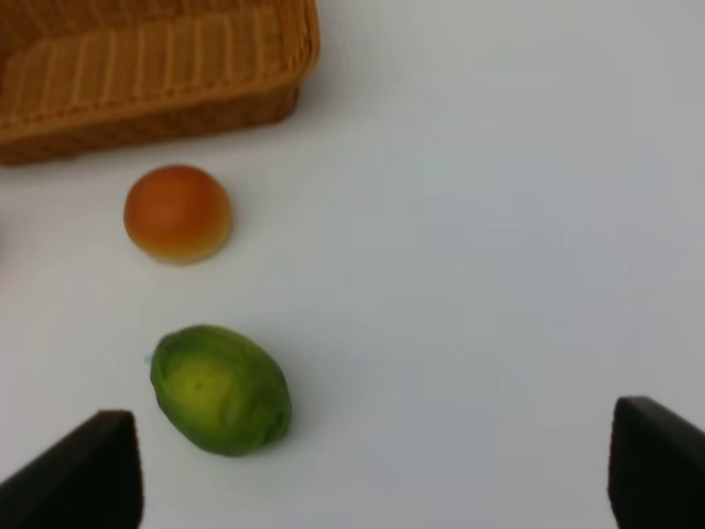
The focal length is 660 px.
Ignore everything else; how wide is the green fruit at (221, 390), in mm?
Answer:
Something like 61 mm.
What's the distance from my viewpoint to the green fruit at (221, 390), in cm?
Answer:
I'd estimate 32.6 cm.
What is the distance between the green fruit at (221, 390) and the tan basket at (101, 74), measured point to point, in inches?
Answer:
I'd say 13.7 in.
